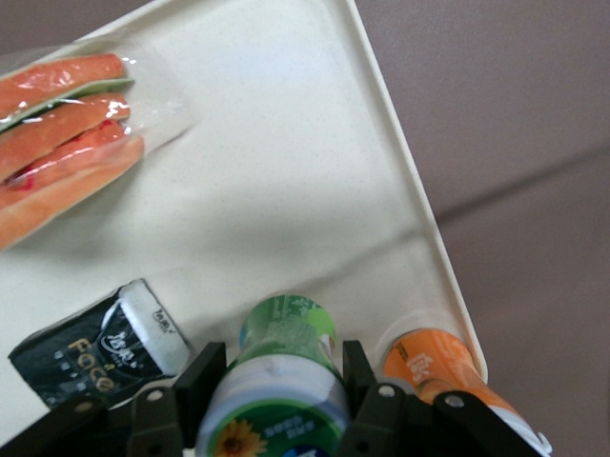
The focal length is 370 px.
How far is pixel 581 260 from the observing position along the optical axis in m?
0.202

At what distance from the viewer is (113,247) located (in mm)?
202

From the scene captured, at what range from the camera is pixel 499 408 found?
0.145 m

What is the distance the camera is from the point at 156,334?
0.638ft

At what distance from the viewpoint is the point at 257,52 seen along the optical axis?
17.9 cm

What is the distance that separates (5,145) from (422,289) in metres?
0.198

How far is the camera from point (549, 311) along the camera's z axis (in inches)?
8.25

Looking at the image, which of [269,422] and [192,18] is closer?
[269,422]

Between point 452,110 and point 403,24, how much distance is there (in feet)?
0.158

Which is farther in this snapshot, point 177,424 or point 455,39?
point 455,39

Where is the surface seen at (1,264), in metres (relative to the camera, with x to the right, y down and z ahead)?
(-0.174, 0.020, 0.206)

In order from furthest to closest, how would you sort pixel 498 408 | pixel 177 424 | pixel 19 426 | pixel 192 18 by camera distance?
pixel 19 426, pixel 192 18, pixel 498 408, pixel 177 424

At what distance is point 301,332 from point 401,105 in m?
0.121

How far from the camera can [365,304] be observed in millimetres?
208

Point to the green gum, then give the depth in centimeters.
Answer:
[283,367], 12.1 centimeters

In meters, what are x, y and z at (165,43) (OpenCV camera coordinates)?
(-0.070, -0.091, 0.178)

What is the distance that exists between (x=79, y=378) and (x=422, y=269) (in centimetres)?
19.2

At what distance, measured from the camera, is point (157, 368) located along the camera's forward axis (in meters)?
0.192
